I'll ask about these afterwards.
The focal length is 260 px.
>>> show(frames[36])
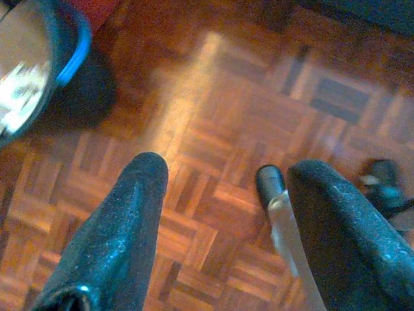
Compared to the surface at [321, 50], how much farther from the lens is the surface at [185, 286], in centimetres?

~10.5cm.

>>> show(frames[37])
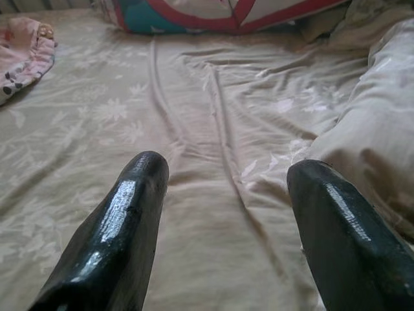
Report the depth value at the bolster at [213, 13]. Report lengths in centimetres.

~82.0cm.

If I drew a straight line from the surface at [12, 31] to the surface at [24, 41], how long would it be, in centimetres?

~10.3cm.

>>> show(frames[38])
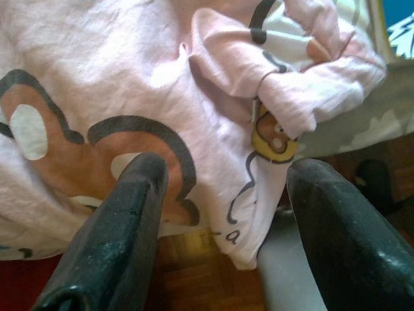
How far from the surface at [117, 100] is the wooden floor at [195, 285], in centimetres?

~80.4cm.

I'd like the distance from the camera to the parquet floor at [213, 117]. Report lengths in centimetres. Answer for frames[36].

~67.2cm.

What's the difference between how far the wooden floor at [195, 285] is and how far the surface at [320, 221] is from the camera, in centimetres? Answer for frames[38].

~75.5cm.

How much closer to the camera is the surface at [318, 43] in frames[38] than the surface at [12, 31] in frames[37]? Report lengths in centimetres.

69.0cm.

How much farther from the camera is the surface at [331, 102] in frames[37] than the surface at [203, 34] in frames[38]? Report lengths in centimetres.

37.2cm.

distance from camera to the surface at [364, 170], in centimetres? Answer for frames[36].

~64.4cm.

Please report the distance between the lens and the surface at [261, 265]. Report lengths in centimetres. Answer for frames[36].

~68.6cm.

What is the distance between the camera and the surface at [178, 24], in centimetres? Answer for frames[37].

~86.5cm.

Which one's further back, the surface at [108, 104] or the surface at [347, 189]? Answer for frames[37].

The surface at [108, 104].

